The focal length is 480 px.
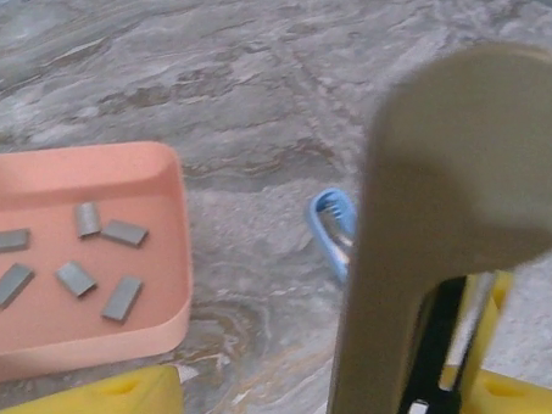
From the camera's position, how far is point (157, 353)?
0.259 m

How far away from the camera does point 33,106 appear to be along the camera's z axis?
39.2 cm

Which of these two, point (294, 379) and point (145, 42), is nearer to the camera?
point (294, 379)

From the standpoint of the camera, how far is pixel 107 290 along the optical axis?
28.5 cm

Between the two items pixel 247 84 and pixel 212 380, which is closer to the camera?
pixel 212 380

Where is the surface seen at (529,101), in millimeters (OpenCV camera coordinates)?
(25, -10, 45)

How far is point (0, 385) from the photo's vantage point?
9.83 inches

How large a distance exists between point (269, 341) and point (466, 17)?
1.439 ft

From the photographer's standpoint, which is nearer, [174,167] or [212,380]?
[212,380]

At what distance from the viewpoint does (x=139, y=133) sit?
0.377m

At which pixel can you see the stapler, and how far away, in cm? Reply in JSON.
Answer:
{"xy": [461, 200], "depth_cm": 5.0}

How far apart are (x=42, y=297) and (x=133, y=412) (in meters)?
0.239

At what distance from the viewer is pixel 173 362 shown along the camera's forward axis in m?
0.260

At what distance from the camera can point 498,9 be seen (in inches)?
21.19

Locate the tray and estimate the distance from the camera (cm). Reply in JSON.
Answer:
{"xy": [183, 230], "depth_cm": 27.8}

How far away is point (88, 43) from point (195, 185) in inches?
8.35

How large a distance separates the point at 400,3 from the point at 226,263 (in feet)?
1.292

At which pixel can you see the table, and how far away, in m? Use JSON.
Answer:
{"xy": [212, 42], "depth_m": 0.464}

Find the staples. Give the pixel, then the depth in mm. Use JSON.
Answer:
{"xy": [66, 278], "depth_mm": 284}

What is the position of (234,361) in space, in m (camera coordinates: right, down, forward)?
(-0.022, 0.084, 0.261)

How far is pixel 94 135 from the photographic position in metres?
0.373
